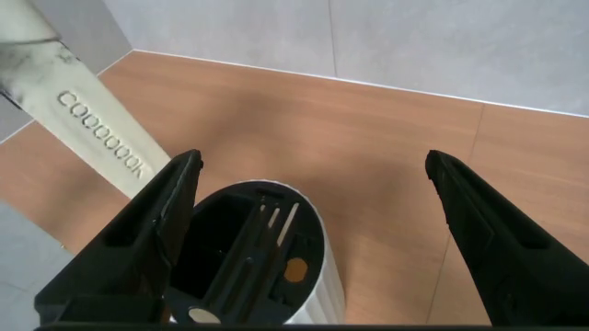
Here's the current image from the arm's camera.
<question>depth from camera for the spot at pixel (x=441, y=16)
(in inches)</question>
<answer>20in</answer>
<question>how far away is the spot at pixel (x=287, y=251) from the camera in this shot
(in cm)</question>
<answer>26cm</answer>
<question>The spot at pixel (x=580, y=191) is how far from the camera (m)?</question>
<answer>0.45m</answer>
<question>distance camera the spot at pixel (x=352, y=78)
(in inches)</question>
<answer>28in</answer>
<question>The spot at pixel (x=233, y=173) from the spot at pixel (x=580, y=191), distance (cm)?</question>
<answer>58cm</answer>
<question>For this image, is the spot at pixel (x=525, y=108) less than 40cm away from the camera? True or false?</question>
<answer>false</answer>
